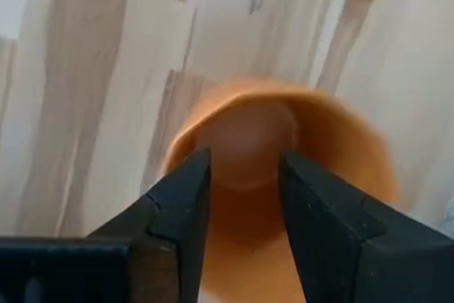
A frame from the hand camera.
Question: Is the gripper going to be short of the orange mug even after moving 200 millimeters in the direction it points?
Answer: No.

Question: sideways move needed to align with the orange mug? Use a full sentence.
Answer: The left/right displacement of the orange mug relative to the tool tip is 14 millimeters to the right.

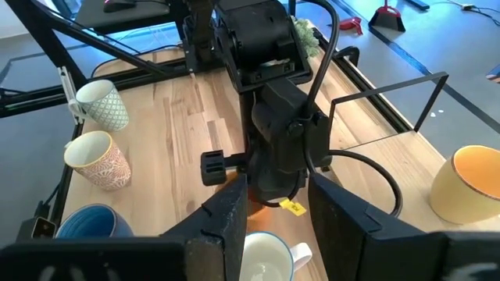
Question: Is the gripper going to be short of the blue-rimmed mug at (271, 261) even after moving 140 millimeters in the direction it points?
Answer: Yes.

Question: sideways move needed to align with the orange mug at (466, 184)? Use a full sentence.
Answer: The left/right displacement of the orange mug at (466, 184) relative to the tool tip is 255 millimeters to the right.

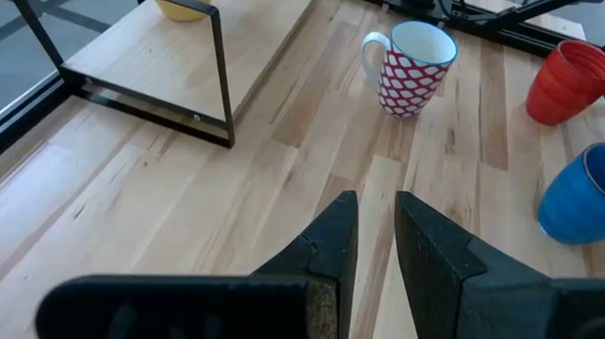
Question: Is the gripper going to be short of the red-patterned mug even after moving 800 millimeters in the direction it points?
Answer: No.

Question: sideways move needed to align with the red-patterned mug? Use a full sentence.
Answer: The left/right displacement of the red-patterned mug relative to the tool tip is 79 millimeters to the right.

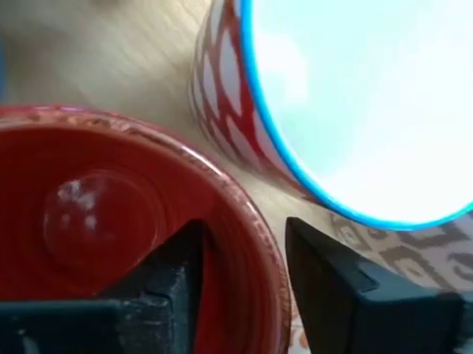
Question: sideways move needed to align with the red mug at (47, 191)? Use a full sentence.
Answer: The left/right displacement of the red mug at (47, 191) relative to the tool tip is 81 millimeters to the left.

